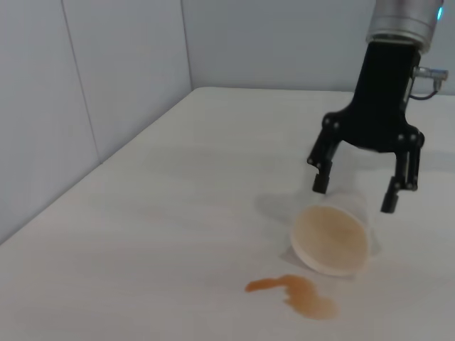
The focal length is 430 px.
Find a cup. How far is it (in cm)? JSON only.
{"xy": [330, 234], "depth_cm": 42.7}
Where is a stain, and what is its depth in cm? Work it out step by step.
Location: (306, 301)
Edges: (262, 279), (337, 311)
Size in the image = √((337 − 262)² + (311 − 279)²) = 82 px
Actual size ≈ 7.3 cm
Depth = focal length × actual size / size in the image = 430 × 7.3 / 82 = 38.3 cm
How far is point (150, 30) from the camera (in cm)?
78.5
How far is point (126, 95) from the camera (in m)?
0.717
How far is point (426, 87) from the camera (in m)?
0.844
